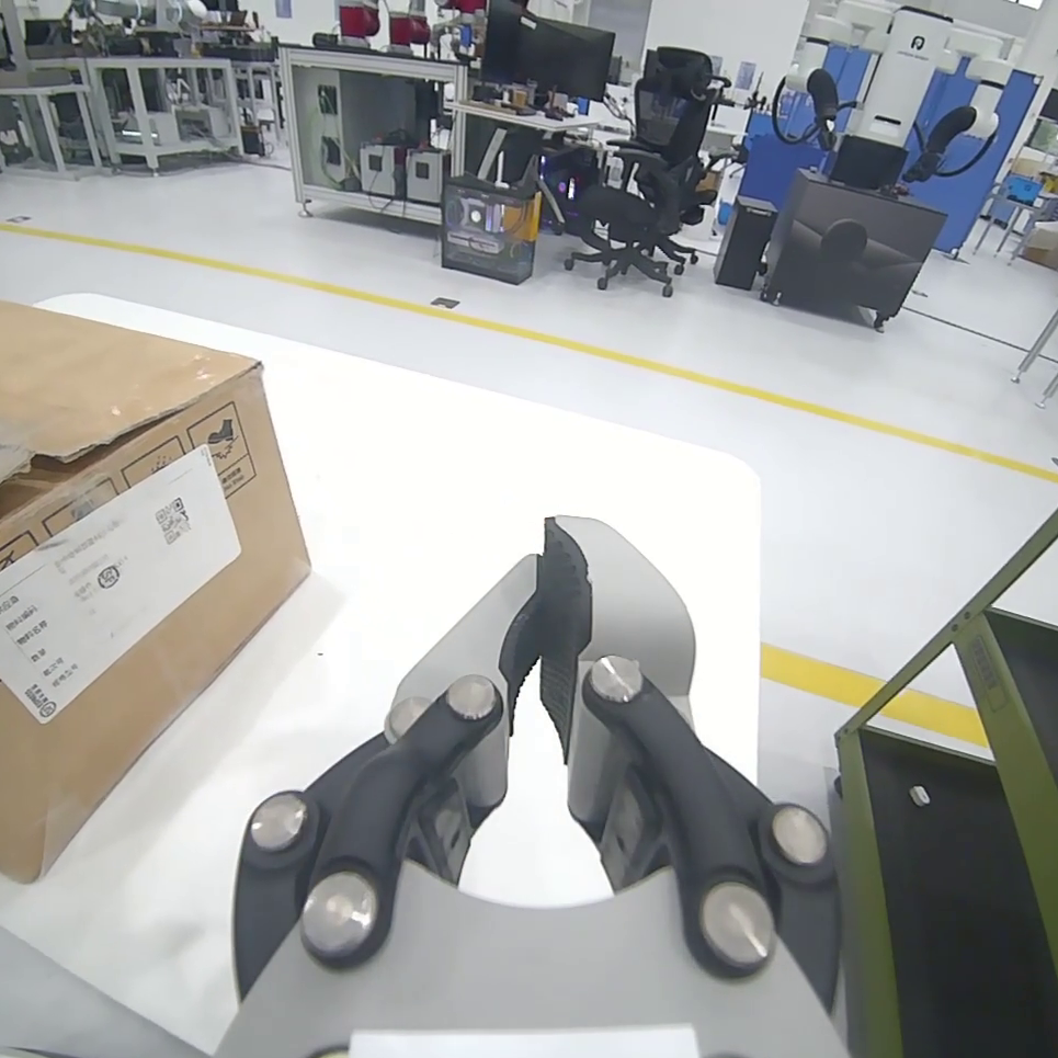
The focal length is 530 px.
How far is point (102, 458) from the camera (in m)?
0.223
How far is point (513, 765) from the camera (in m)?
0.318
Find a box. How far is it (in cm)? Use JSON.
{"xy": [33, 569], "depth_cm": 20.4}
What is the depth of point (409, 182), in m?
3.088
